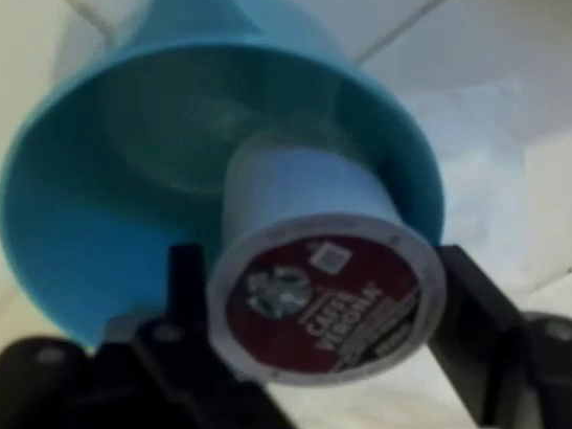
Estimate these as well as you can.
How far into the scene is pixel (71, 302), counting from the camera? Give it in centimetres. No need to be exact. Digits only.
20
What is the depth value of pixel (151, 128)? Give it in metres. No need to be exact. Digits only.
0.21
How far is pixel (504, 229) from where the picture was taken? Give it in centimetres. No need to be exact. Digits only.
26
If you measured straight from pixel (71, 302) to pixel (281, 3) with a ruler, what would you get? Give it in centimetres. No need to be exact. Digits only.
10
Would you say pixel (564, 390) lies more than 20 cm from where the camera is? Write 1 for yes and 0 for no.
0
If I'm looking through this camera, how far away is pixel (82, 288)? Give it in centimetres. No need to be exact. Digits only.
20
